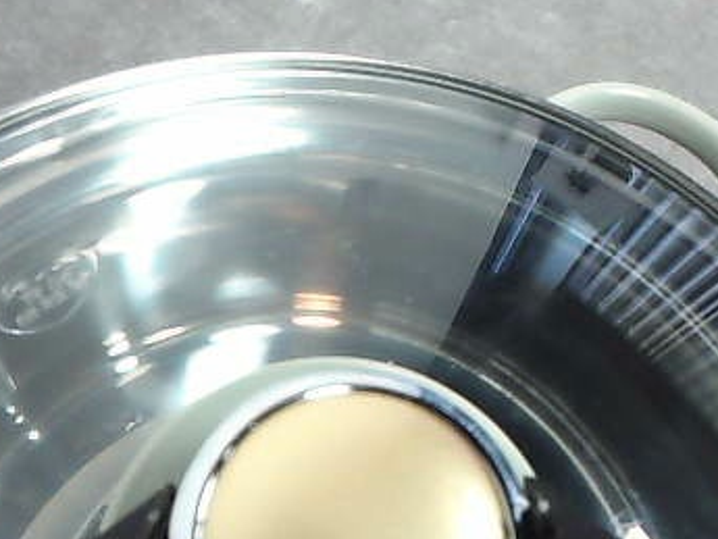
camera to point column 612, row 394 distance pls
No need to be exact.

0.23 m

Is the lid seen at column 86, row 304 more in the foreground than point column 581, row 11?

yes

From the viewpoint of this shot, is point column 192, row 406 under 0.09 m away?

no

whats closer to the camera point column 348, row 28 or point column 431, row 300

point column 431, row 300

